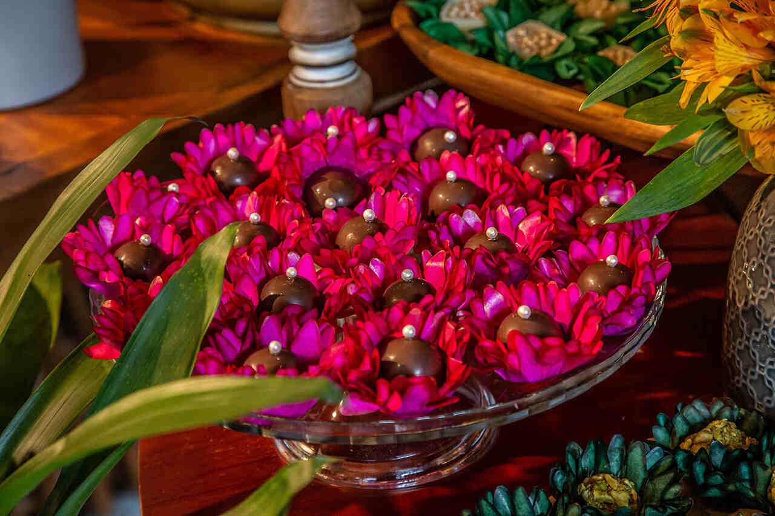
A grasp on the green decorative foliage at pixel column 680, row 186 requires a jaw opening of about 2 cm.
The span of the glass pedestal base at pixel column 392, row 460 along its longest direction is 11 cm.
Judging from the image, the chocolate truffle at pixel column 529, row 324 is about 3 cm long.
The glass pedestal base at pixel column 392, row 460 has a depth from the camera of 65 cm.
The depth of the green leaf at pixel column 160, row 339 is 57 cm.
